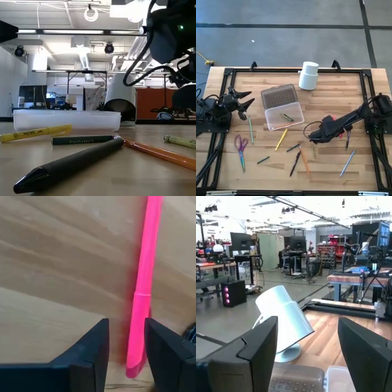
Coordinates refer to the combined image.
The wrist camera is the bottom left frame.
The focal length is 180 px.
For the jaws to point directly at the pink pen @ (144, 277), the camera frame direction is up.
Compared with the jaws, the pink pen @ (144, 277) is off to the right.
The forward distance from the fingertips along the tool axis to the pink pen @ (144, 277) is 26 mm.
